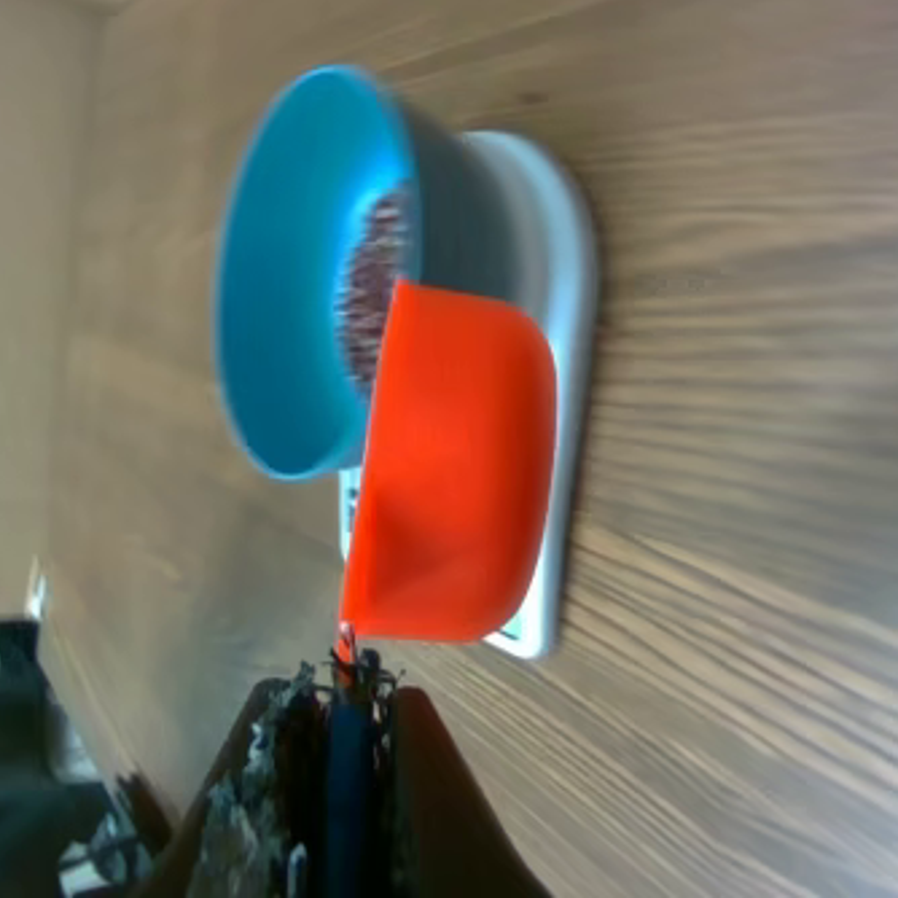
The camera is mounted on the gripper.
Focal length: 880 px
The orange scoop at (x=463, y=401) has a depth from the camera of 13.4 centimetres.
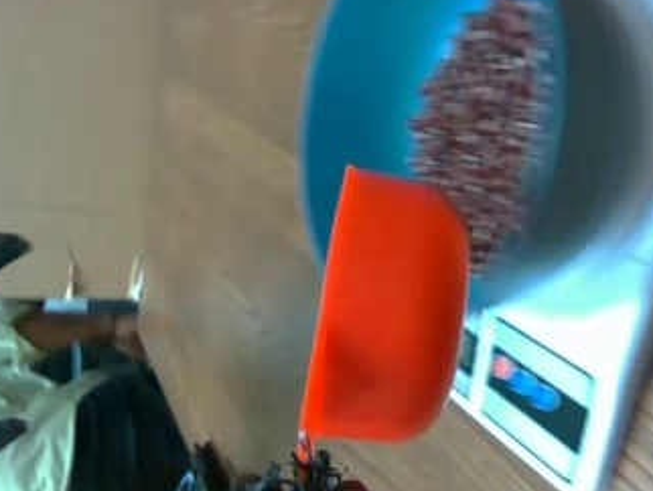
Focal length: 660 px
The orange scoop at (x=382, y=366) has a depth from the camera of 13.6 centimetres.
